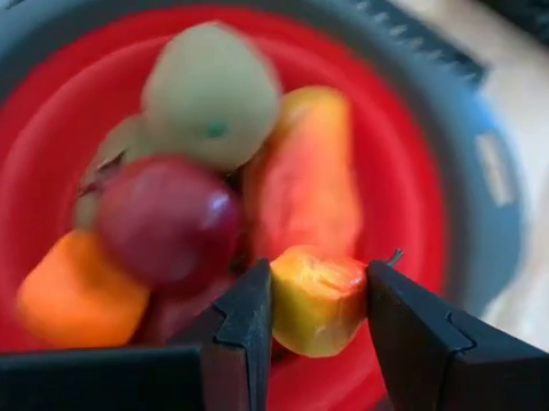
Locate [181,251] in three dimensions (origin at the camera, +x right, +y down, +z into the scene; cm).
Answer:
(-2.7, 1.4, 11.0)

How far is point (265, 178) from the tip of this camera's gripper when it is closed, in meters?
0.053

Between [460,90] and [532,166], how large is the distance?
352 mm

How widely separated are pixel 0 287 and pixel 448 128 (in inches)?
6.87

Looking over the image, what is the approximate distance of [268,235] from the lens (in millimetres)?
144

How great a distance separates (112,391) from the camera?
1.44 inches

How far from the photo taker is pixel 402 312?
3.02 inches

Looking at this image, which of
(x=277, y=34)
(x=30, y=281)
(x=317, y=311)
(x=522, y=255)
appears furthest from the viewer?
(x=277, y=34)

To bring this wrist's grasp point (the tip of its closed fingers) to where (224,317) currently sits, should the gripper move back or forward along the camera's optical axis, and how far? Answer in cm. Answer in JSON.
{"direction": "back", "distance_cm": 3.8}

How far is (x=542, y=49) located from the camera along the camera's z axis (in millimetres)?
478

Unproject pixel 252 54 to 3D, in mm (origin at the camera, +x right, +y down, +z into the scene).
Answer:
(-7, -51, 125)

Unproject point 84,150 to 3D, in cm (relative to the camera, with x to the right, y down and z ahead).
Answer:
(-8.1, -2.4, 16.0)

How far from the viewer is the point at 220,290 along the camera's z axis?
13.7 centimetres

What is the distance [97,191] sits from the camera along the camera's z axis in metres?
0.125

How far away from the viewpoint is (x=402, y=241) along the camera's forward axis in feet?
0.541

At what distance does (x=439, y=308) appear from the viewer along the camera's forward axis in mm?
73

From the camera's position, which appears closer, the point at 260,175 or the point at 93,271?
the point at 93,271

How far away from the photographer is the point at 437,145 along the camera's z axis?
15.6 cm

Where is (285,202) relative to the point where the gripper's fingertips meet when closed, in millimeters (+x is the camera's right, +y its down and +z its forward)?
(-9, -21, 36)

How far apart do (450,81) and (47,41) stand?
0.157m

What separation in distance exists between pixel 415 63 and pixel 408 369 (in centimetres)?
12.7

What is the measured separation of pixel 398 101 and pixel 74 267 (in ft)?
0.471

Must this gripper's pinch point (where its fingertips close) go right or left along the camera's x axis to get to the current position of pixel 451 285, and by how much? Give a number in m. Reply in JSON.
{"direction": "right", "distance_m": 0.056}

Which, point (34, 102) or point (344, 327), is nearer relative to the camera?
point (344, 327)

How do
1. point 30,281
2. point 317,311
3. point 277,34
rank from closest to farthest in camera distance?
point 317,311 < point 30,281 < point 277,34

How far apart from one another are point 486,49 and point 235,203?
484 mm

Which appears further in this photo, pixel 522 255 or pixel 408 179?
pixel 408 179
